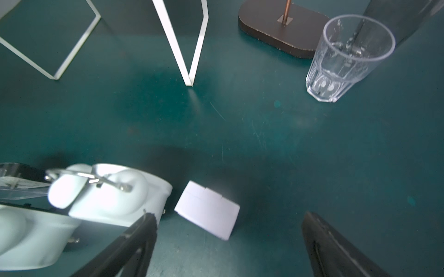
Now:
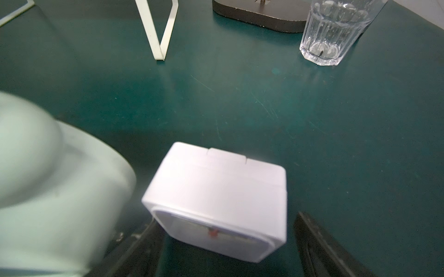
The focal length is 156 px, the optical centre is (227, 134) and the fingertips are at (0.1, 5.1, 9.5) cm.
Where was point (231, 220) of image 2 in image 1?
[209, 227]
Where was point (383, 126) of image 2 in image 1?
[347, 169]
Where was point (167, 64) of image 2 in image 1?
[194, 89]
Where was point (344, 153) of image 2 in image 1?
[305, 186]
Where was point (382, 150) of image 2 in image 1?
[336, 188]
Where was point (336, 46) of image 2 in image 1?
[333, 89]
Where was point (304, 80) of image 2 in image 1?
[298, 116]
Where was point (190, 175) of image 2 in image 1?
[195, 201]
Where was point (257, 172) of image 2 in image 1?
[225, 206]
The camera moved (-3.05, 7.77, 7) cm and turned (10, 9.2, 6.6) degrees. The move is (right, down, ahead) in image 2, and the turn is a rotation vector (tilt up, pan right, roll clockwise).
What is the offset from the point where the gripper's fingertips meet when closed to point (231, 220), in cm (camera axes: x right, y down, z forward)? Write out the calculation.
In image 1: (209, 227)
Lens distortion: small, but non-square pixels can throw off triangulation
Depth: about 6.6 cm
Right of the camera: about 0.2 cm
Down from the camera: about 3.4 cm
Offset = (right, down, depth) - fingertips = (0.2, 3.4, 6.6) - (0.1, 5.1, 9.5) = (0.1, -1.7, -2.9) cm
If I closed now, would that point be between the fingertips? no
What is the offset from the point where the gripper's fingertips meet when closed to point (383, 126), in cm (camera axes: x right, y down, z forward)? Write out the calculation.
In image 1: (347, 169)
Lens distortion: small
Corrected for the turn = (347, 169) rotated by (-10, -9.2, -6.6) degrees = (320, 181)
Disparity in x = 320 - 383 = -63 px
Pixels from centre = 320 - 227 = 93 px
Depth = (focal length * move right - pixels from centre * move ahead) / disparity = (156 * (-3.05) - 93 * 7) / (-63) = (-475.8 - 651) / (-63) = -1126.8 / (-63) = 17.9 cm
Right of the camera = (x - centre x) * depth / focal length = (383 - 227) * 17.9 / 156 = 17.9 cm
Down from the camera = (y - centre y) * depth / focal length = (126 - 134) * 17.9 / 156 = -0.9 cm
Offset = (right, down, depth) - fingertips = (17.9, -0.9, 17.9) - (0.1, 5.1, 9.5) = (17.8, -6.0, 8.4) cm
If I closed now, would that point be between the fingertips? no
